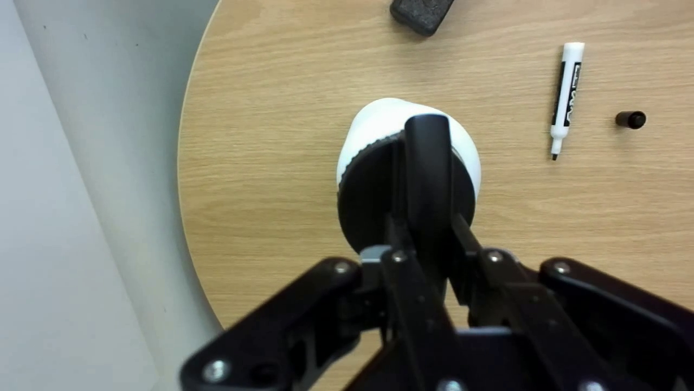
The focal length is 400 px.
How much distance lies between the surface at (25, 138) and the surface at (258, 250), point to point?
24.3 cm.
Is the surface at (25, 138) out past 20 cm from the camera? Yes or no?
Yes.
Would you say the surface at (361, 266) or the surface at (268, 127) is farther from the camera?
The surface at (268, 127).
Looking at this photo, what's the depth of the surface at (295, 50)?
40.7 cm.
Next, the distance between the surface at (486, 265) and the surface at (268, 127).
34.7 cm.
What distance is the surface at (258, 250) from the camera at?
47.1 cm.
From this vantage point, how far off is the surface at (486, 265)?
12.2 cm.
